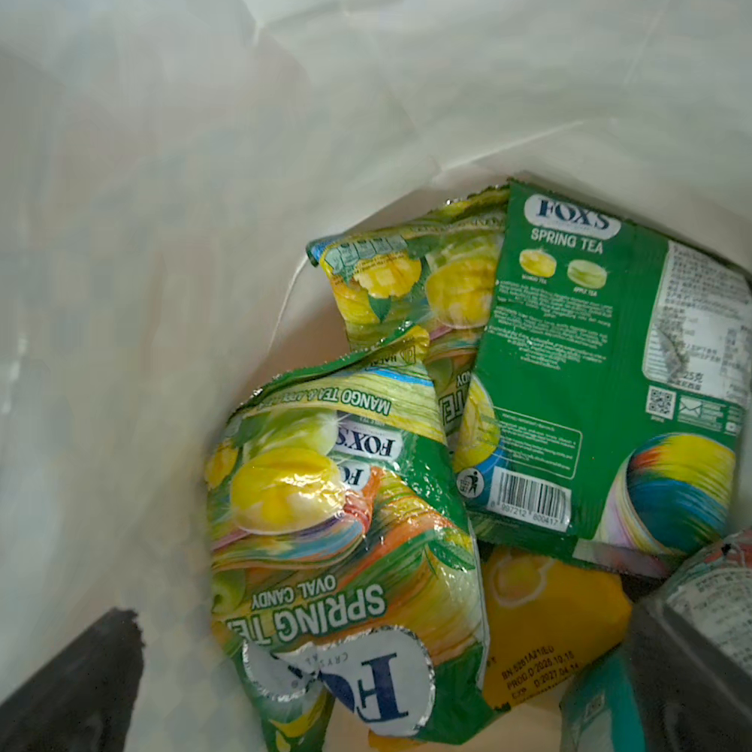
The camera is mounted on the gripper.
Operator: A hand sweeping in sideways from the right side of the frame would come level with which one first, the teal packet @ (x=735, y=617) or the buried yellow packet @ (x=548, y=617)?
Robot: the teal packet
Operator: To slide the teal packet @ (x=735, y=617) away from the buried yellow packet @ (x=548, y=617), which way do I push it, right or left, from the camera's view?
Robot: right
